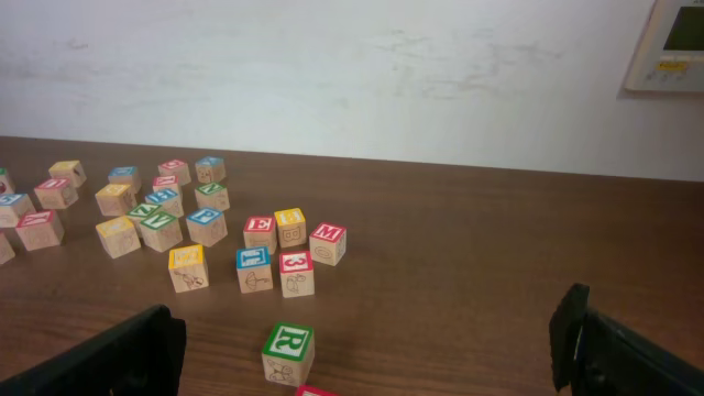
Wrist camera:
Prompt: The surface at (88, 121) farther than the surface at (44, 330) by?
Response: It's 365 millimeters deeper.

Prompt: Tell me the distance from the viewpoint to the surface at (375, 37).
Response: Estimated at 535 millimeters.

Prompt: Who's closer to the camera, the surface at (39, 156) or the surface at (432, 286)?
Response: The surface at (432, 286), I think.

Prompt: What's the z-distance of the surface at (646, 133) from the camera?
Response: The depth is 554 millimeters.

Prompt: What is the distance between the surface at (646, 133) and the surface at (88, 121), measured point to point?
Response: About 964 millimeters apart.

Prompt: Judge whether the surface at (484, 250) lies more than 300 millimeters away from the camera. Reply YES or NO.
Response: YES.

